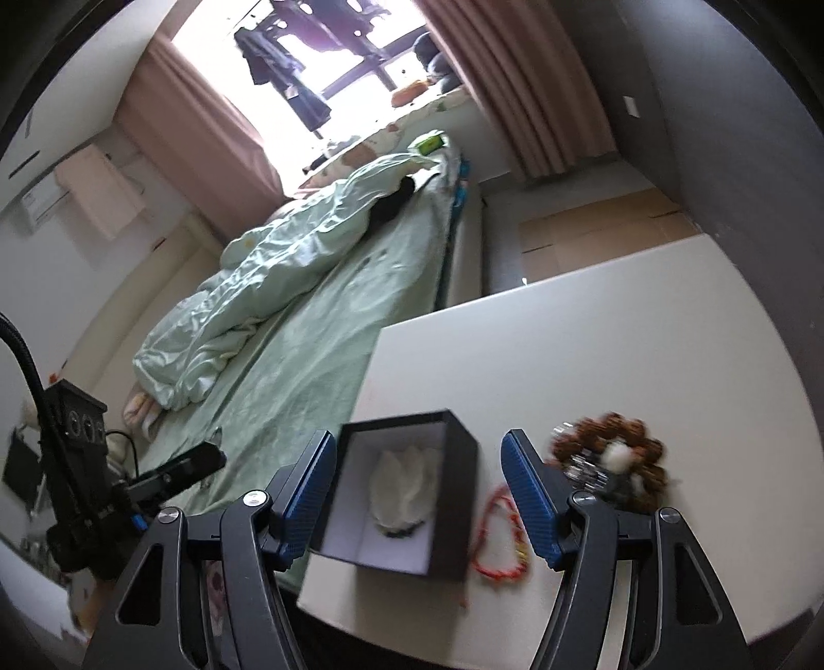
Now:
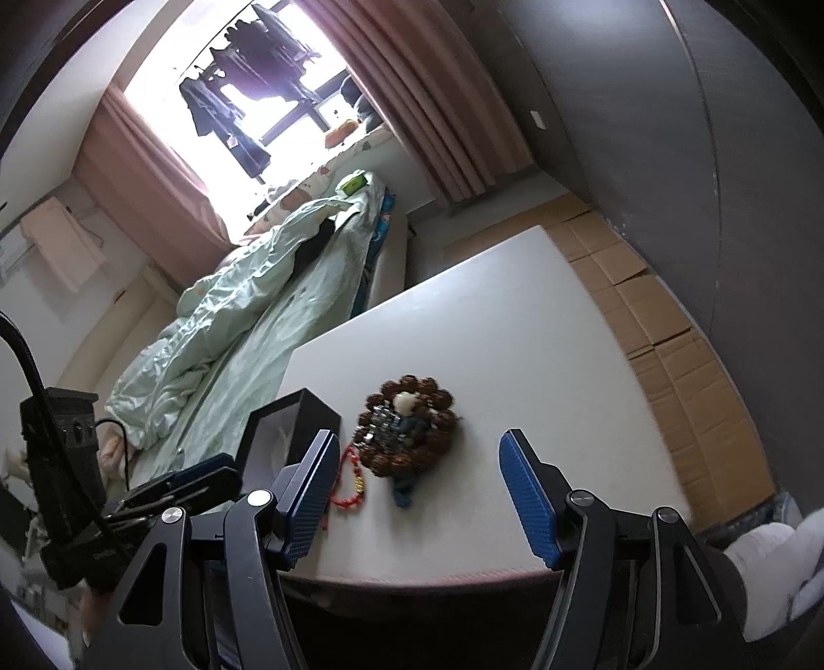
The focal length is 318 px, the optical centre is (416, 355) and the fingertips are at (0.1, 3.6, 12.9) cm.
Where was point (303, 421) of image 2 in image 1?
[451, 456]
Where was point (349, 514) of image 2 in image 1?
[502, 588]
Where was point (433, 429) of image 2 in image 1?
[644, 494]
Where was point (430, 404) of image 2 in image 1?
[644, 459]
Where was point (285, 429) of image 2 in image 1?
[395, 451]
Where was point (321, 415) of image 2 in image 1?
[462, 446]
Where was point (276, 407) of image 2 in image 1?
[387, 424]
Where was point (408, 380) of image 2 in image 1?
[615, 422]
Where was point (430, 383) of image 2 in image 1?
[639, 429]
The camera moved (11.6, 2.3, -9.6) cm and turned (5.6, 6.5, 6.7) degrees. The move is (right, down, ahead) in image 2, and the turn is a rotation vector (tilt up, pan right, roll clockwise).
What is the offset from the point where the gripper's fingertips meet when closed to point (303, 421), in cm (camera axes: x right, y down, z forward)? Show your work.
In image 1: (451, 456)
Lens distortion: small
Without the rotation = (451, 456) rotated by (-5.6, -6.5, -6.7) degrees = (429, 488)
Disparity in x = 429 - 303 = 126 px
Pixels from centre = 429 - 416 = 13 px
Depth = (focal length · move right - pixels from centre · move ahead) / disparity = (318 · 11.6 - 13 · (-9.6)) / 126 = (3688.8 - (-124.8)) / 126 = 3813.6 / 126 = 30.3 cm
Right of the camera ≈ -11.4 cm
Down from the camera ≈ 6.7 cm
From the fingertips = (right, down, depth) - fingertips = (-11.4, 6.7, 30.3) - (0.1, 3.6, 12.9) = (-11.5, 3.1, 17.4) cm
Is that point where the fingertips would close? no
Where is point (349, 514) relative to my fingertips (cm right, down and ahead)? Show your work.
In image 1: (502, 588)
Lens distortion: too large to triangulate
Depth ≈ 24.9 cm
Right of the camera ≈ -5.8 cm
Down from the camera ≈ 14.0 cm
From the fingertips = (right, down, depth) - fingertips = (-5.8, 14.0, 24.9) - (0.1, 3.6, 12.9) = (-5.9, 10.4, 12.0) cm
Is that point where the fingertips would close? no
